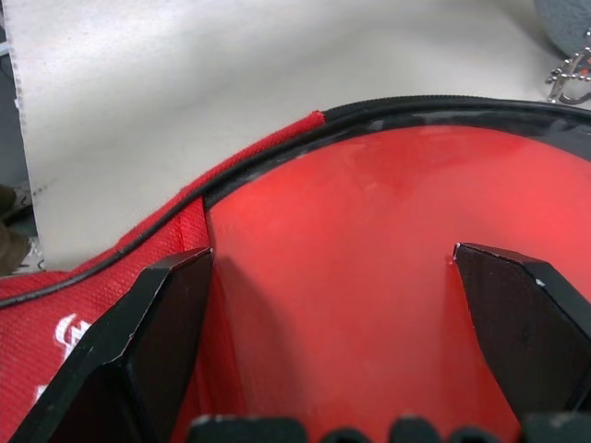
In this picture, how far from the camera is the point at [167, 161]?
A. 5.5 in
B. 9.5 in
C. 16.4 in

A. 5.5 in

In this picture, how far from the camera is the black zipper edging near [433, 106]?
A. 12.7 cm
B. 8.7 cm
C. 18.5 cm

A. 12.7 cm

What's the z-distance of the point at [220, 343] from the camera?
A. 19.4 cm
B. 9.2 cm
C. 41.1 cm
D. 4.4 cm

B. 9.2 cm

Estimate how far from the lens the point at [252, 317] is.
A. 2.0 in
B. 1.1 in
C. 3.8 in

C. 3.8 in

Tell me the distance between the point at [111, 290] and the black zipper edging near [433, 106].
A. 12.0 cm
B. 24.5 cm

A. 12.0 cm

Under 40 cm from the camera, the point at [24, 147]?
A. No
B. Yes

B. Yes

